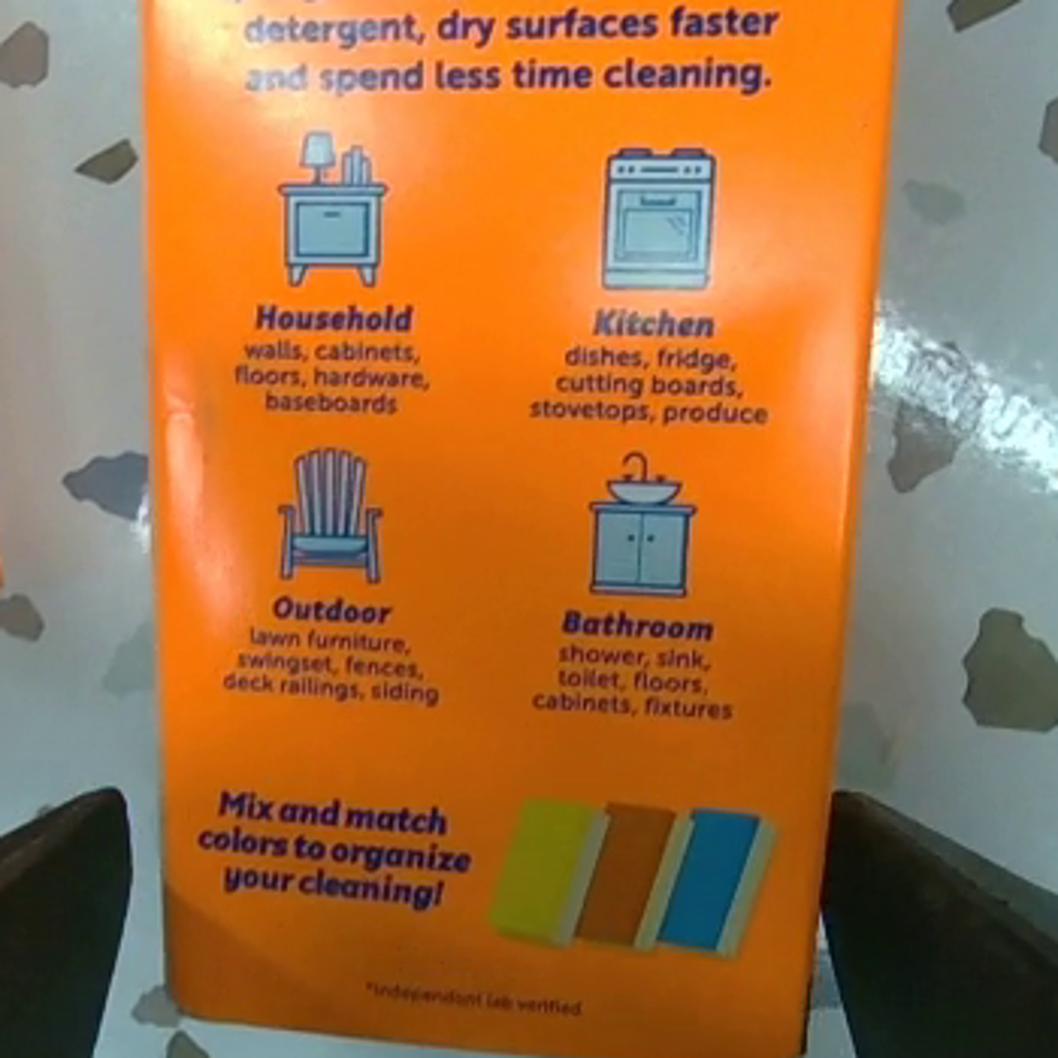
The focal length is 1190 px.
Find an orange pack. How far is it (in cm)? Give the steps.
Location: (512, 225)
Edge pixels: (158, 504), (853, 504)
Size in the image = 853 - 158 = 695 px
Actual size ≈ 6.8 cm
Depth = focal length × actual size / size in the image = 1190 × 6.8 / 695 = 11.6 cm
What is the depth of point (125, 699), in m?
0.20
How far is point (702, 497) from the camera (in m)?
0.11
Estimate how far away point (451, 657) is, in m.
0.12
